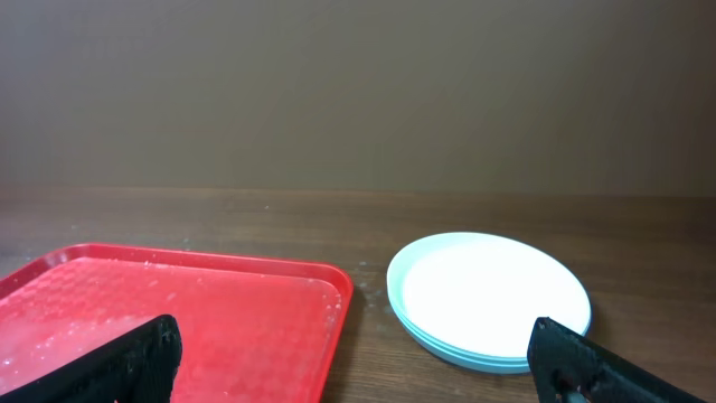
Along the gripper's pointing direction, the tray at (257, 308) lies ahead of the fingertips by 8.8 in.
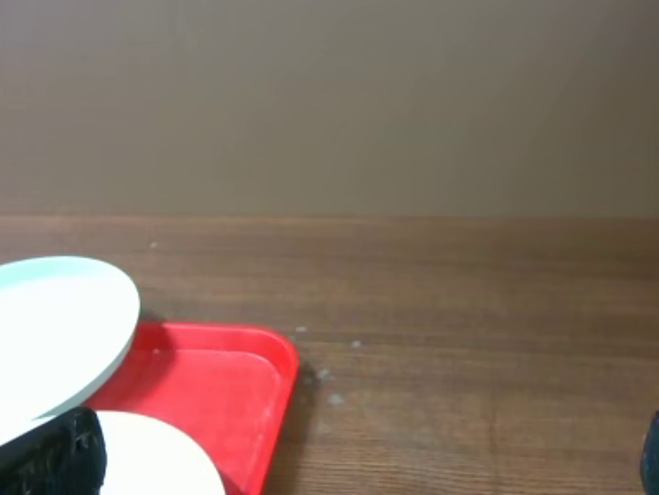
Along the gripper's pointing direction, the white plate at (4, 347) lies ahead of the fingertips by 10.3 in.
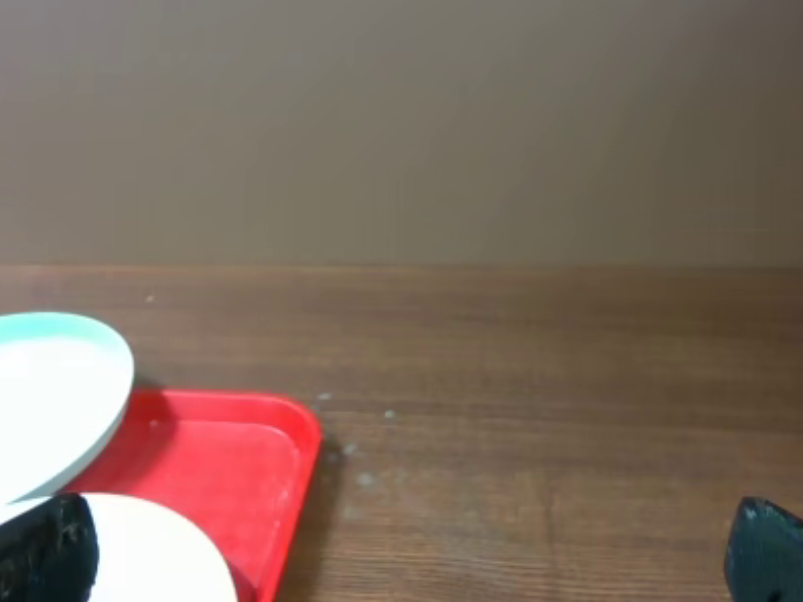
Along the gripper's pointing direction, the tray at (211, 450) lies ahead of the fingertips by 9.5 in.
